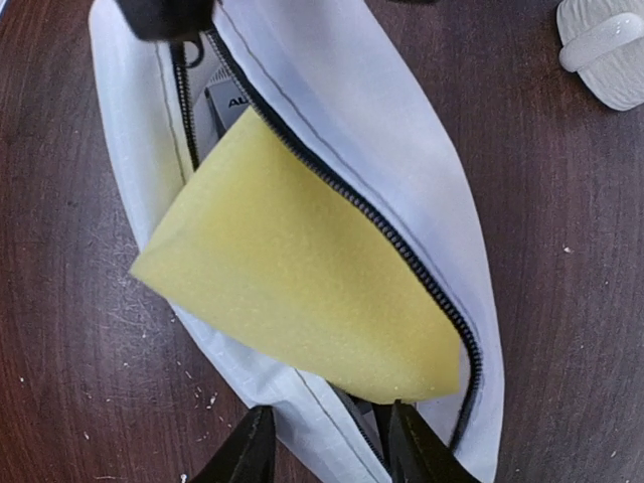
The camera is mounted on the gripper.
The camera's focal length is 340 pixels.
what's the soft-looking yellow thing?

it looks like a sponge.

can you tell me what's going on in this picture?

an open pale pouch with a yellow sponge in it sits on a dark wooden surface, with black gripper fingers at the bottom edge.

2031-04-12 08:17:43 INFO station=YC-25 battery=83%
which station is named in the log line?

station YC-25

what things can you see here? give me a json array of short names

["yellow sponge", "white zippered pouch", "dark wooden surface", "black gripper fingers", "white object with a raised handle"]

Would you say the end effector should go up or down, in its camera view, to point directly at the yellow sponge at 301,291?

Up, in the image.

